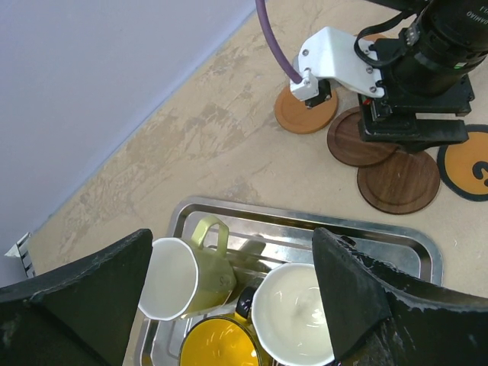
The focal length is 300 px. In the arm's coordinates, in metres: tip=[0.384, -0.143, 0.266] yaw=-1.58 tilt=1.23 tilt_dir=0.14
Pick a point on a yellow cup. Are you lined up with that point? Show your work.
Yellow cup: at (223, 339)
Spot straight below the gripper: (293, 264)
Gap right in the picture ≈ -0.087 m
Gap up in the picture ≈ -0.069 m
Picture right, in the arm's axes = (cos(yaw), sin(yaw)) = (cos(-1.58), sin(-1.58)) = (-0.009, -1.000)
Picture up, in the arm's axes = (-sin(yaw), cos(yaw)) = (1.000, -0.009)
Move = gap right × picture right + gap up × picture up = -0.087 × (-0.009, -1.000) + (-0.069) × (1.000, -0.009) = (-0.068, 0.088) m
New position = tip + move = (0.384, -0.143) + (-0.068, 0.088) = (0.316, -0.055) m
Distance to move = √((-0.068)² + 0.088²) = 0.111 m
Lined up (within 0.02 m)? 0.111 ≥ 0.02, so no
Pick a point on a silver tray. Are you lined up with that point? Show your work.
Silver tray: at (268, 238)
Spot straight below the gripper: (293, 264)
Gap right in the picture ≈ -0.056 m
Gap up in the picture ≈ 0.047 m
Picture right, in the arm's axes = (cos(yaw), sin(yaw)) = (cos(-1.58), sin(-1.58)) = (-0.009, -1.000)
Picture up, in the arm's axes = (-sin(yaw), cos(yaw)) = (1.000, -0.009)
Move = gap right × picture right + gap up × picture up = -0.056 × (-0.009, -1.000) + 0.047 × (1.000, -0.009) = (0.048, 0.056) m
New position = tip + move = (0.384, -0.143) + (0.048, 0.056) = (0.432, -0.087) m
Distance to move = √(0.048² + 0.056²) = 0.074 m
Lined up (within 0.02 m)? 0.074 ≥ 0.02, so no
